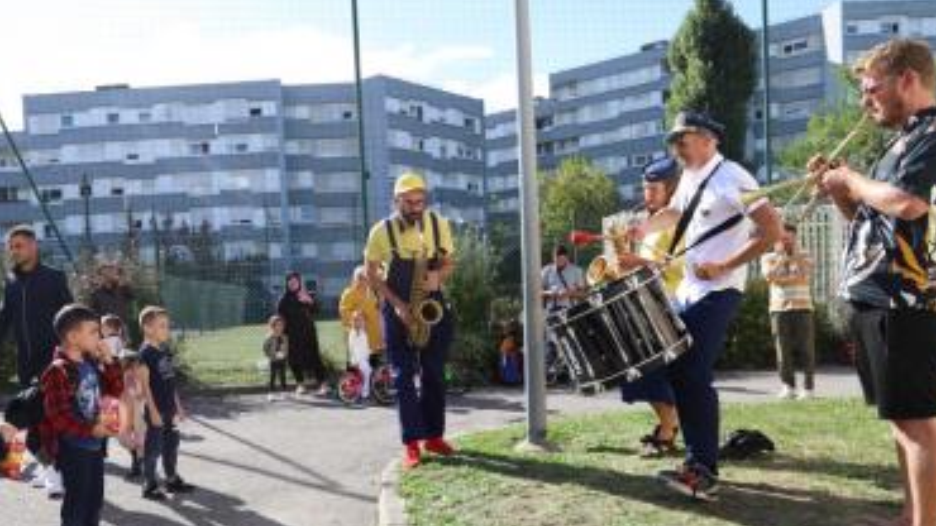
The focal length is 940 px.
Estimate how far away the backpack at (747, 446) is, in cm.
669.1
